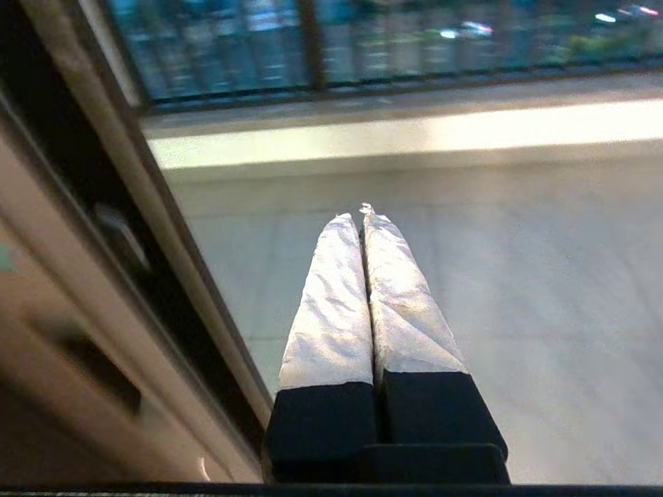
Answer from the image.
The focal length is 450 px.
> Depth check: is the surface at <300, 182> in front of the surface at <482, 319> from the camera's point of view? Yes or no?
no
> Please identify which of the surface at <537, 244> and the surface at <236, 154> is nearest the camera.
surface at <537, 244>
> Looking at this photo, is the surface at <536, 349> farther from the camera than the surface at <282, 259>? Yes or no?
no
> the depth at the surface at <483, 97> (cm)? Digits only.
165
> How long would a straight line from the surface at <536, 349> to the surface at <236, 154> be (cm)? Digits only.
135
